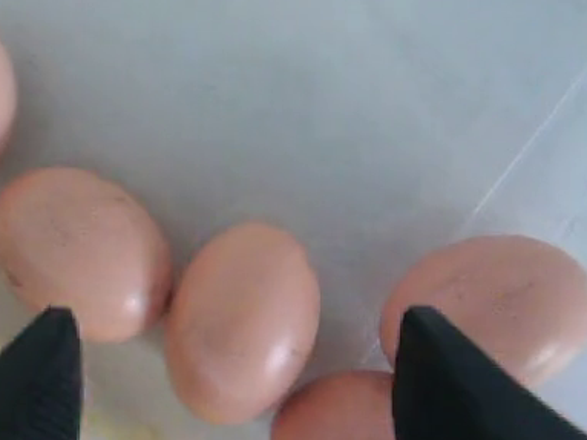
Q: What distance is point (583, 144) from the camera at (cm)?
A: It's roughly 23.7 cm from the lens.
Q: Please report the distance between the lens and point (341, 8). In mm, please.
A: 230 mm.
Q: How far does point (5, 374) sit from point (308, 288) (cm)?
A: Somewhere around 11.5 cm.
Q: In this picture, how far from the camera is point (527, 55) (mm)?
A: Roughly 233 mm.
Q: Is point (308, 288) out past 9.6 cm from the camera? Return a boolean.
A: True
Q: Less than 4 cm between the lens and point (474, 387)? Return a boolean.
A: False
